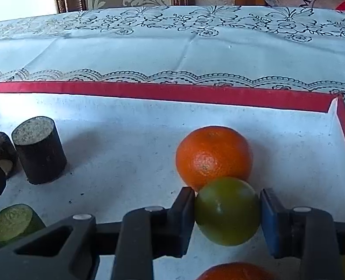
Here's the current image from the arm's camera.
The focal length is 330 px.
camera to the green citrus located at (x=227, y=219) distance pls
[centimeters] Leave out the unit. 13
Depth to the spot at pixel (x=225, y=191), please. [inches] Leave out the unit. 5
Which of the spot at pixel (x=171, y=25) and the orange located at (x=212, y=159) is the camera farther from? spot at pixel (x=171, y=25)
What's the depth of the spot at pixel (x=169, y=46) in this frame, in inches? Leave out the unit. 15
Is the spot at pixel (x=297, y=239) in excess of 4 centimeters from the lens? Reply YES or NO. YES
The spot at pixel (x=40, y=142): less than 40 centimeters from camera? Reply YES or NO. YES
